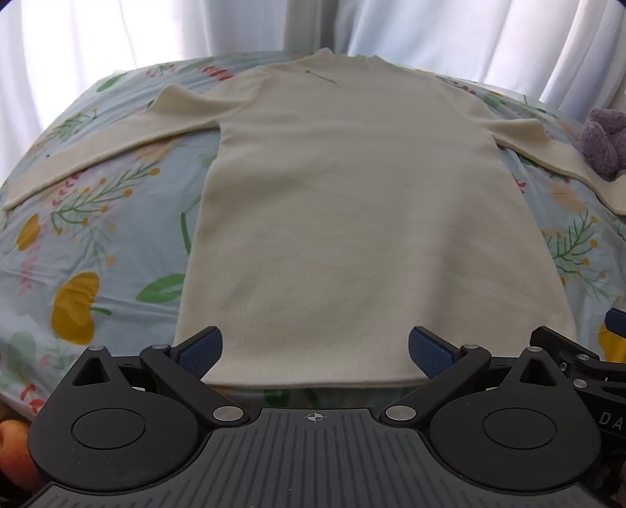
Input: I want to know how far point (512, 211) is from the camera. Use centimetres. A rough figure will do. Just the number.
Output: 29
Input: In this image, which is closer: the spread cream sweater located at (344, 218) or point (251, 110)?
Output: spread cream sweater located at (344, 218)
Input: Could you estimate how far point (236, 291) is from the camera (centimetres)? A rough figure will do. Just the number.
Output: 23
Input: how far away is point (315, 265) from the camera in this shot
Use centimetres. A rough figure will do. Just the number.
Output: 24
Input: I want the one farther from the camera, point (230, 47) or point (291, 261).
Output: point (230, 47)
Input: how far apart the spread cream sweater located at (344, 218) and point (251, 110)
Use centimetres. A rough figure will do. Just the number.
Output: 22
